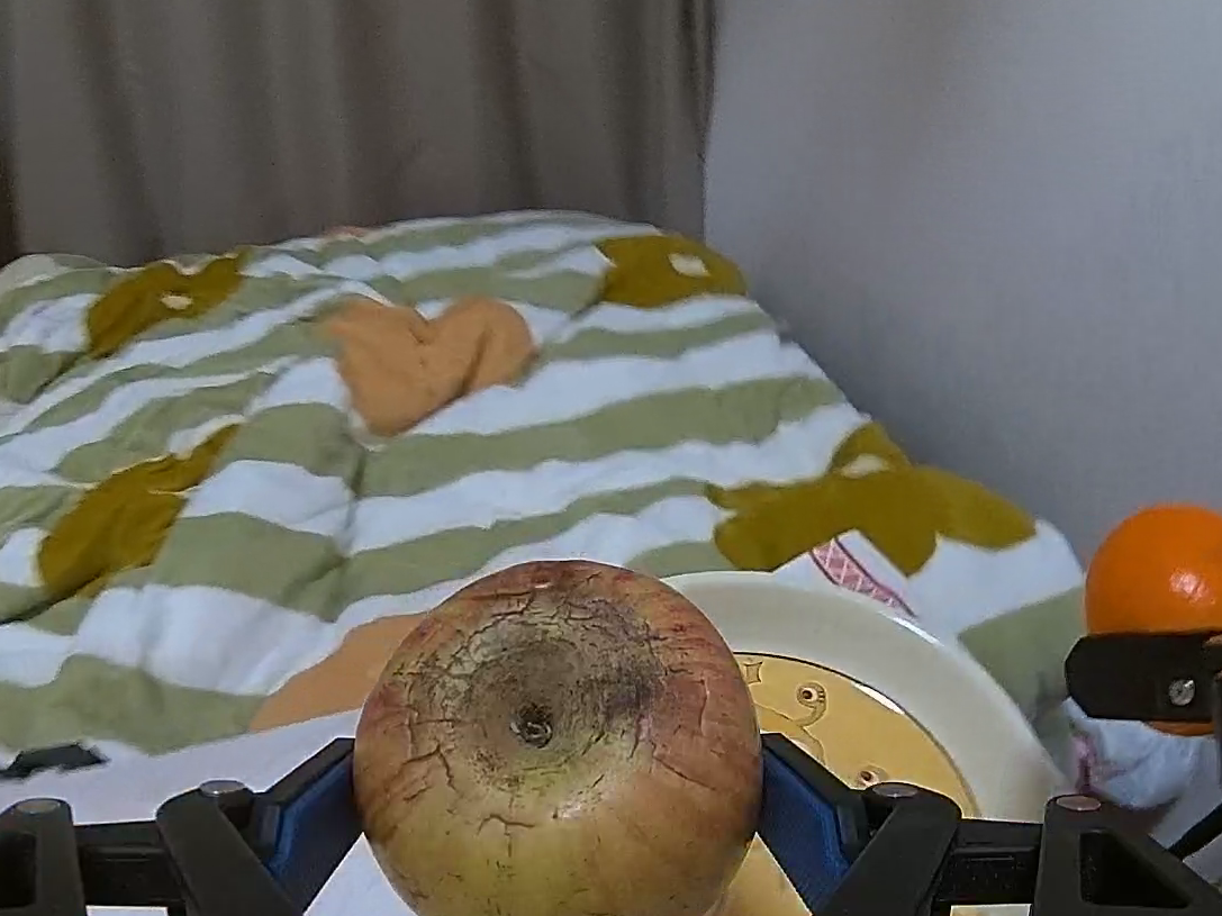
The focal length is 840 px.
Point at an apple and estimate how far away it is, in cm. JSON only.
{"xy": [559, 754], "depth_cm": 11.8}
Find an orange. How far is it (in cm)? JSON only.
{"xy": [1183, 567], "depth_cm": 14.4}
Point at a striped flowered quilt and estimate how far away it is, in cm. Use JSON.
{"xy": [153, 506], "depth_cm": 63.3}
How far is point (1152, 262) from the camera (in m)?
0.554
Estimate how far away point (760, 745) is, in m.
0.131
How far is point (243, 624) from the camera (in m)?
0.546
